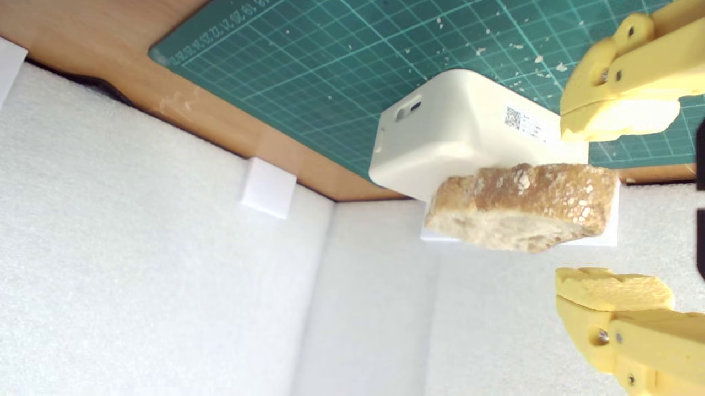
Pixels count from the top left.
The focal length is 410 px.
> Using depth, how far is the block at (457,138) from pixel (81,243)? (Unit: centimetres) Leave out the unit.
39.8
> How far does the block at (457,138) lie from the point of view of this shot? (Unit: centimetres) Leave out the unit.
27.0
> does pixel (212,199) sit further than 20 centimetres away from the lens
yes
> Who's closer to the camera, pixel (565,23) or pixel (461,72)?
pixel (565,23)
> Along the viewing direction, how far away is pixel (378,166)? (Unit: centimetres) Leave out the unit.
33.6
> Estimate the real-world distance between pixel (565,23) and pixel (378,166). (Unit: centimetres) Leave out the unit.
15.9
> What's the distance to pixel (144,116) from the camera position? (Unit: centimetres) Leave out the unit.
47.9
